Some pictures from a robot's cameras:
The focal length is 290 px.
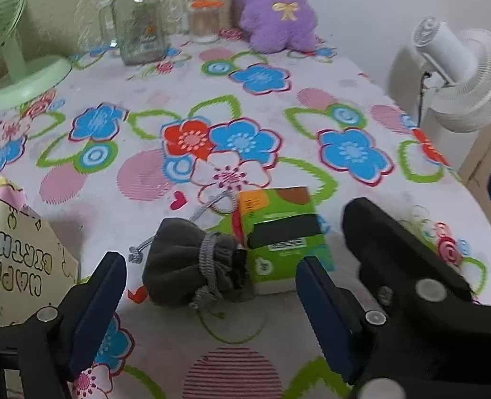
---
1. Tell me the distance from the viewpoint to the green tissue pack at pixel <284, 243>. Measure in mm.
about 180 mm
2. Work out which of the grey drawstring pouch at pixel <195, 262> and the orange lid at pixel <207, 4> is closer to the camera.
the grey drawstring pouch
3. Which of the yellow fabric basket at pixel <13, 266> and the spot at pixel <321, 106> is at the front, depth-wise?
the yellow fabric basket at pixel <13, 266>
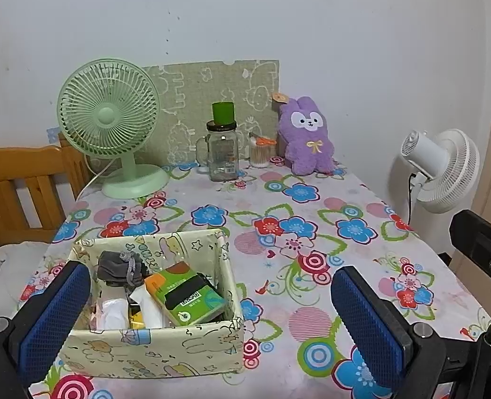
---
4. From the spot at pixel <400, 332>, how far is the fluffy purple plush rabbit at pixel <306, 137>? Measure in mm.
about 691 mm
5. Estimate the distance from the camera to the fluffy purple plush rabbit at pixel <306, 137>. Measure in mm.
about 724 mm
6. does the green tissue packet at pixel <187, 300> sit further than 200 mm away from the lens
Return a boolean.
true
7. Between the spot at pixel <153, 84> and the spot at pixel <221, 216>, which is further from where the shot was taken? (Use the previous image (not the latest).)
the spot at pixel <153, 84>
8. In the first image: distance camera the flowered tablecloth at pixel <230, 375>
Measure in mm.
about 149 mm
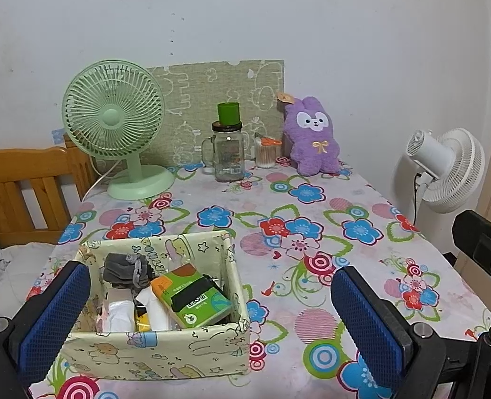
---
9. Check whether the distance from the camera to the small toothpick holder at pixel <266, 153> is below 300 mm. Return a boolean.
false
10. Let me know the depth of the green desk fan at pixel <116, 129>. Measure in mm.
about 519 mm
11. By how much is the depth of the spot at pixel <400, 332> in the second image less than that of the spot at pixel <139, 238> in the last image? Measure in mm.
278 mm
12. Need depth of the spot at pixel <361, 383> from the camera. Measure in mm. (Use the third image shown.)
about 263 mm
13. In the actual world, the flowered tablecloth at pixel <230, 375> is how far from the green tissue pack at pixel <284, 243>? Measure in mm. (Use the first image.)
about 88 mm
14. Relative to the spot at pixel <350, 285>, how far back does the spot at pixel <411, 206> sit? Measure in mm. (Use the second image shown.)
about 767 mm
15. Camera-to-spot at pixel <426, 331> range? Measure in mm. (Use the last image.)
about 68 mm
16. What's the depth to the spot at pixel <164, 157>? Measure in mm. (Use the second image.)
about 803 mm
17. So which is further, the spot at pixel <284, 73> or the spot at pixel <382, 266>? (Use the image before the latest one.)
the spot at pixel <284, 73>
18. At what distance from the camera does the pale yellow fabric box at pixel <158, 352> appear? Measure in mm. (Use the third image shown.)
about 236 mm
